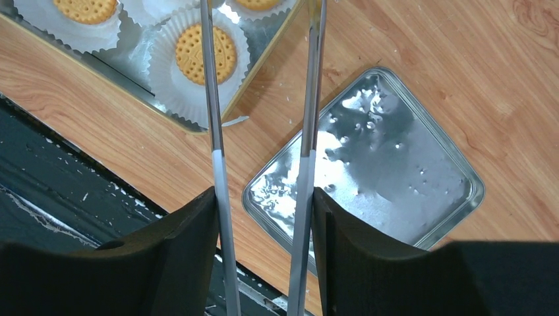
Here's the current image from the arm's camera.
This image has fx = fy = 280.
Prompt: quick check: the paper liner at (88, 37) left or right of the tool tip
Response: left

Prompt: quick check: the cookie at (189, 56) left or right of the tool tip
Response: left

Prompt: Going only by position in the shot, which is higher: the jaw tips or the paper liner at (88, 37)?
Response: the paper liner at (88, 37)

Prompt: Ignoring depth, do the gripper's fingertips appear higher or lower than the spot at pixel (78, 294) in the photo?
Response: higher

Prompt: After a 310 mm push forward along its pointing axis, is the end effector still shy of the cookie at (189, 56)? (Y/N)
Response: N

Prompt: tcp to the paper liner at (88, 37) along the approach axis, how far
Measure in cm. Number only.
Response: 12.7

